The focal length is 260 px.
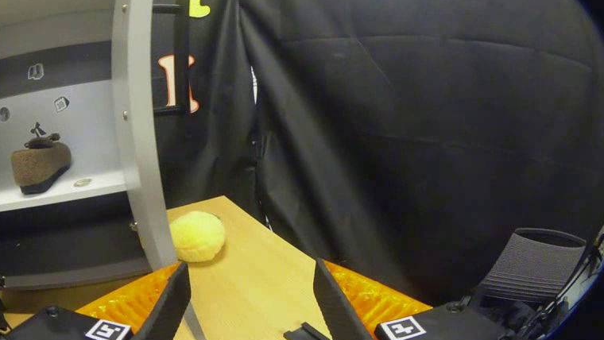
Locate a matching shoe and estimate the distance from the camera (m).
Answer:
(40, 164), 0.245 m

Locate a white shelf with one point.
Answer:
[1, 196]

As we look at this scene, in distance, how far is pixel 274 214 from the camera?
1.083 meters

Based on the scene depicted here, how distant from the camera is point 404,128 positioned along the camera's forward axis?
28.36 inches

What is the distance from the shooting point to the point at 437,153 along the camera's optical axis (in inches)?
26.59

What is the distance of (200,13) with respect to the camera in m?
0.910

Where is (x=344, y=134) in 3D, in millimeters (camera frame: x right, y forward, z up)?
(150, 859, 136)

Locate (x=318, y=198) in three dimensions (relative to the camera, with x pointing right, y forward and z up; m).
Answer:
(0.064, 0.944, -0.123)

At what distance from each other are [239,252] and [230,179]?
57.1cm

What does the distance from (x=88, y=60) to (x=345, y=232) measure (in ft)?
3.355

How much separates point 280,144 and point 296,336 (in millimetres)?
853

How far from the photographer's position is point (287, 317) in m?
0.434

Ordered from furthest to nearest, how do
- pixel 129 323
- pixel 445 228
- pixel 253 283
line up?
pixel 445 228 → pixel 253 283 → pixel 129 323

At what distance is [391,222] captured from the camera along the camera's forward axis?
31.93 inches

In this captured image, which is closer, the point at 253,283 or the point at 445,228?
the point at 253,283

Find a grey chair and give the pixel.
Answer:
[527, 265]

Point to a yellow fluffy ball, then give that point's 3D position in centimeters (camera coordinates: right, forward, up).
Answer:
(196,236), at (-24.8, 55.3, -18.7)

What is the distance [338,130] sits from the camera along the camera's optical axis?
0.875 m

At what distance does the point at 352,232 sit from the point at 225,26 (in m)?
1.197

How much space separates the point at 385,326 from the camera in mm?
73

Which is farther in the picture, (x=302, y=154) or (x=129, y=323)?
(x=302, y=154)
